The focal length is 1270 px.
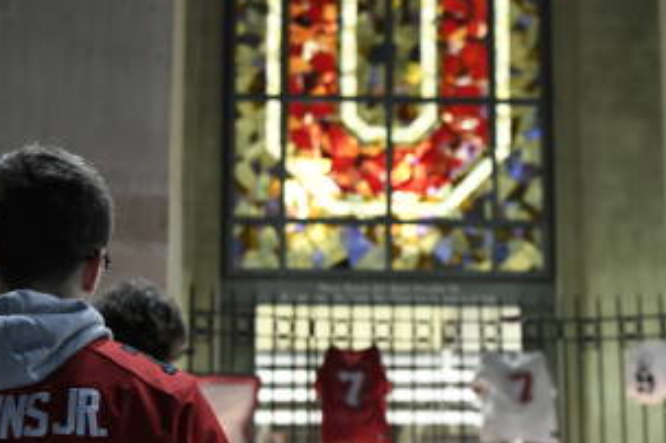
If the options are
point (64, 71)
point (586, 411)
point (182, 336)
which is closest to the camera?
point (182, 336)

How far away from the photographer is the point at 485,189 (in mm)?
12014

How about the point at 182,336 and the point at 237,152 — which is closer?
the point at 182,336

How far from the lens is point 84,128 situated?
868 cm

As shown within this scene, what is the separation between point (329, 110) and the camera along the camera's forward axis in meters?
12.1

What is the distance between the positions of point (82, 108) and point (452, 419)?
4862mm

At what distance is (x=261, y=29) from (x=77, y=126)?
400 cm

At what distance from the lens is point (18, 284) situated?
5.54ft

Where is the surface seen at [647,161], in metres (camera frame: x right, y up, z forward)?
(2.90, 0.56, 11.73)

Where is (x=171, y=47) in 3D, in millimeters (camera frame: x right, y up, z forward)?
(-1105, 1193, 8856)

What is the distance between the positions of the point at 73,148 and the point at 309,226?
364cm

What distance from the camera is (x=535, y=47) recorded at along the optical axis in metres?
12.4

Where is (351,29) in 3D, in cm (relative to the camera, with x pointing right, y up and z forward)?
(18, 183, 1230)

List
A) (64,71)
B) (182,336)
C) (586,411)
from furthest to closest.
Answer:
(586,411), (64,71), (182,336)

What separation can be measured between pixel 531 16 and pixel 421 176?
2.00m

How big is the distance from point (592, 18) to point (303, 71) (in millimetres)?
2771

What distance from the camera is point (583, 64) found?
12.0 meters

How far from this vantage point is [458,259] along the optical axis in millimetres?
11759

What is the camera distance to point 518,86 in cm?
1236

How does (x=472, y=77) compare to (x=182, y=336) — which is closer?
(x=182, y=336)

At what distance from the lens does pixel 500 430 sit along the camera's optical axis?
895 centimetres

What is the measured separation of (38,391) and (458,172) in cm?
1060
